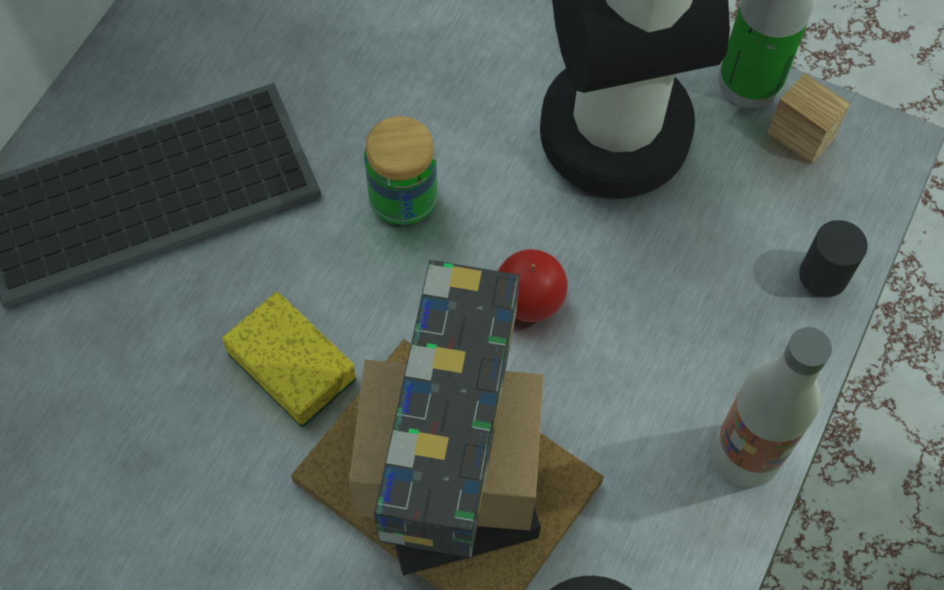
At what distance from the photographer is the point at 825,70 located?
222.8cm

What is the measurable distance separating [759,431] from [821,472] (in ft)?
3.096

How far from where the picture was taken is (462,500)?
92.3 cm

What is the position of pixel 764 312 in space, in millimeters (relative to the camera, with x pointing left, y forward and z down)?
(-263, 1220, 16)

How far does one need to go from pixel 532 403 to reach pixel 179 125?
18.69 inches

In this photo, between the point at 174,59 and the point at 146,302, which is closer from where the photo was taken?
the point at 146,302

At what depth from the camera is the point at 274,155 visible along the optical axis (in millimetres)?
1270

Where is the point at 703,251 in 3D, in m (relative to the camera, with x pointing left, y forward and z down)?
(-0.213, 1.247, -0.040)

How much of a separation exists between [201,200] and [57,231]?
132mm

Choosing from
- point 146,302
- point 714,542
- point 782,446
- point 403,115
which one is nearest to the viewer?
point 782,446

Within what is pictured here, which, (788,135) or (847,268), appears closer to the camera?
(847,268)

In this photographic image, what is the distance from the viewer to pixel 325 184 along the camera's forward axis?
4.176 ft

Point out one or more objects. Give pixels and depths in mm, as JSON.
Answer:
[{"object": "jar", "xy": [401, 170], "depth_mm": 1171}, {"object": "sponge", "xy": [290, 358], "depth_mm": 1159}]

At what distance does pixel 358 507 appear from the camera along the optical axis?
1.057 metres

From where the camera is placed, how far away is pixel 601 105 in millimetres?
1194

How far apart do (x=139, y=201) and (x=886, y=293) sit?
123.7 centimetres

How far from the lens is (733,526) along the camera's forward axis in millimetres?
1134

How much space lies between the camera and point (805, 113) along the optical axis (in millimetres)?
1244
